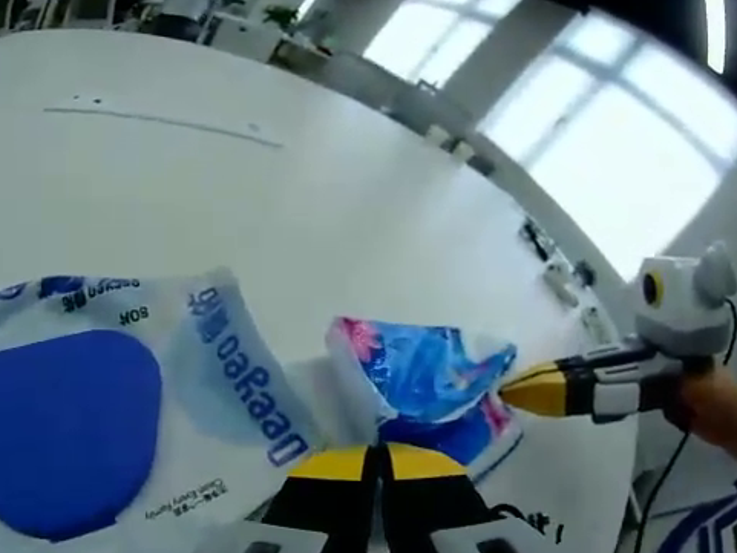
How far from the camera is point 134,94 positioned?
263 mm

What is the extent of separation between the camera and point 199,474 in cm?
8.7

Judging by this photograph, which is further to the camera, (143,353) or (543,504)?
(543,504)

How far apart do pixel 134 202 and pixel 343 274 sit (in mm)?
161

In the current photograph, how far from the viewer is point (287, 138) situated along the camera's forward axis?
37.9 centimetres

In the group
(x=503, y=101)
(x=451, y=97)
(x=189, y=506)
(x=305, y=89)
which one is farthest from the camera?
(x=451, y=97)

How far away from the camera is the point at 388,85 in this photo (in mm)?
1938

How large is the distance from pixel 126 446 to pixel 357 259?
21.6 cm

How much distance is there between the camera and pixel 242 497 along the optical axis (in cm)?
8.9

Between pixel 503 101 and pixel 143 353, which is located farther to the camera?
pixel 503 101

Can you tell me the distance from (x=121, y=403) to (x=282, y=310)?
10.7 cm

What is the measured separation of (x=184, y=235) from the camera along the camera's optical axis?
0.581ft

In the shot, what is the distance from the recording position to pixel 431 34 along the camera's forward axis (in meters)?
2.789

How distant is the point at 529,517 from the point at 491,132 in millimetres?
2713

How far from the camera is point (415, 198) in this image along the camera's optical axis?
0.482m

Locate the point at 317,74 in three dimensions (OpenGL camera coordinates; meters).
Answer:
(-0.317, 1.303, -1.774)

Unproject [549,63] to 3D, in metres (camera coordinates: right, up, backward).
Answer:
(1.456, 1.786, -1.928)

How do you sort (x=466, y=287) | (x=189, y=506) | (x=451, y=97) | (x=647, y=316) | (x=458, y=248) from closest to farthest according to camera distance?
(x=189, y=506), (x=647, y=316), (x=466, y=287), (x=458, y=248), (x=451, y=97)

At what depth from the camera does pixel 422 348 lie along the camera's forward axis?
171mm

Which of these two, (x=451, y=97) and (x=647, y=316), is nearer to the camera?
(x=647, y=316)

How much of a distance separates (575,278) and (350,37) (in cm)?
435.6

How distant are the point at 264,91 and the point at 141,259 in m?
0.481

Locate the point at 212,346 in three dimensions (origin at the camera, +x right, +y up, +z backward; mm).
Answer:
(-67, -29, -125)
